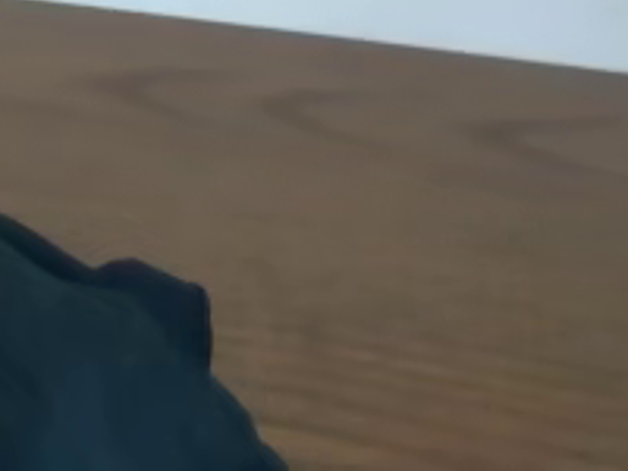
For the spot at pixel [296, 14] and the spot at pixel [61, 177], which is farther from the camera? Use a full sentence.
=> Of the spot at pixel [296, 14] and the spot at pixel [61, 177], the one sitting further away is the spot at pixel [296, 14].
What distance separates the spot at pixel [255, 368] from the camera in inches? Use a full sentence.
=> The spot at pixel [255, 368] sits 14.2 inches from the camera.
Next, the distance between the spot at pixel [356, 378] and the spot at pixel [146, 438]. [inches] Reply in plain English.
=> Straight-line distance, the spot at pixel [356, 378] to the spot at pixel [146, 438]: 4.4 inches.
